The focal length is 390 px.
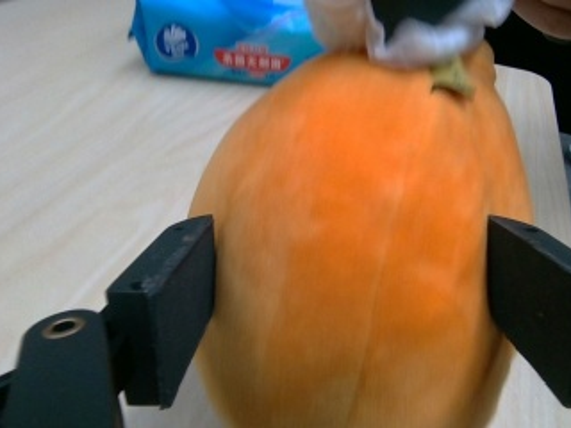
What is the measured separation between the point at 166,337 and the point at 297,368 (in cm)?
2.5

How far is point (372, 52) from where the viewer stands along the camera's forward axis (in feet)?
0.325

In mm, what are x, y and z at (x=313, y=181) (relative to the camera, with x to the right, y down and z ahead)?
(6, -7, 78)

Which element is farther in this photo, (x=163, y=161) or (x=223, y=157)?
(x=163, y=161)

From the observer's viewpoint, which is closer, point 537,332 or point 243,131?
point 537,332

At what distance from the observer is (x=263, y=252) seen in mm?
81

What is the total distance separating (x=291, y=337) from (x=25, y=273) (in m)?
0.169

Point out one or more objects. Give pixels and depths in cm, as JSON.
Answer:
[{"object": "little stem", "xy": [455, 79], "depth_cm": 9.7}, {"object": "pumpkin", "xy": [364, 241], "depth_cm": 7.4}]

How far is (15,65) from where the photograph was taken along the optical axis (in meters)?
0.348

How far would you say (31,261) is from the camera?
197 mm

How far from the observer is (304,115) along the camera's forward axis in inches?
3.30

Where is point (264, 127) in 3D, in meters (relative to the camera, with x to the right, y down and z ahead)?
(-0.005, -0.020, 0.090)

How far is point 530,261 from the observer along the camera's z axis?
7.3 cm

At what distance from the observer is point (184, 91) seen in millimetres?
321

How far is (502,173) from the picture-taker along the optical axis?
0.092 meters

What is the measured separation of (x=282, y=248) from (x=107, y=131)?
0.800ft

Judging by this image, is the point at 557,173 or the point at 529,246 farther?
the point at 557,173
